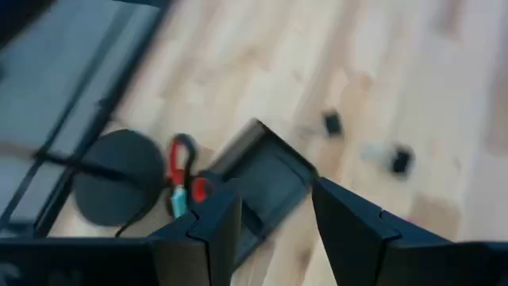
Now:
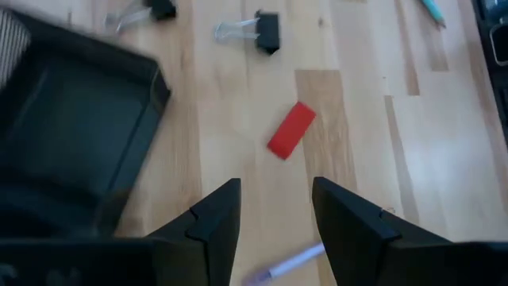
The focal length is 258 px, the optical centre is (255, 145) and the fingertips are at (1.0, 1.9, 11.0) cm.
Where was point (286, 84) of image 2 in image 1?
[403, 200]
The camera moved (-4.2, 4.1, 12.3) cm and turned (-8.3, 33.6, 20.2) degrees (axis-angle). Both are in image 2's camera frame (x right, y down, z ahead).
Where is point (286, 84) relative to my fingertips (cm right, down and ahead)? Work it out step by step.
Same point in image 1: (403, 200)
Lens distortion: small
With the camera's turn undone = (403, 200) rotated by (8.3, -33.6, -20.2) degrees = (242, 135)
Disparity in y = 135 − 84 = 51 px
Pixels from centre = 135 − 145 = -10 px
Depth = (focal length × move down − pixels from centre × move ahead) ÷ disparity = (258 × 4.1 − (-10) × 12.3) ÷ 51 = (1057.8 − (-123)) ÷ 51 = 1180.8 ÷ 51 = 23.2 cm
Right of the camera = (x − centre x) × depth ÷ focal length = (286 − 255) × 23.2 ÷ 258 = 2.8 cm
Down from the camera = (y − centre y) × depth ÷ focal length = (84 − 145) × 23.2 ÷ 258 = -5.5 cm
From the fingertips = (right, down, depth) − fingertips = (2.8, -5.5, 23.2) − (1.0, 1.9, 11.0) = (1.8, -7.4, 12.2) cm
Between the fingers? no
